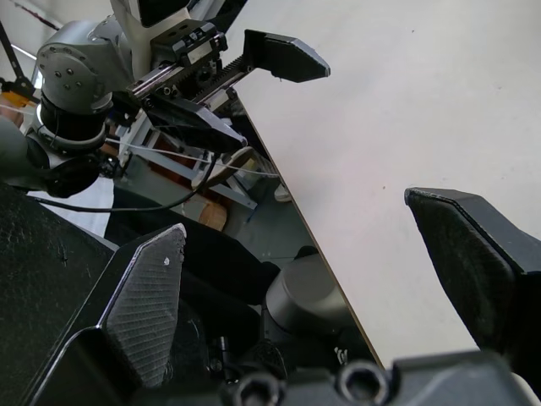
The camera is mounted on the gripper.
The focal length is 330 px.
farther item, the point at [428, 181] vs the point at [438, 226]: The point at [428, 181].
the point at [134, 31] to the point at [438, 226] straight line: 216 mm.
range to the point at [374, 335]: 157 mm.
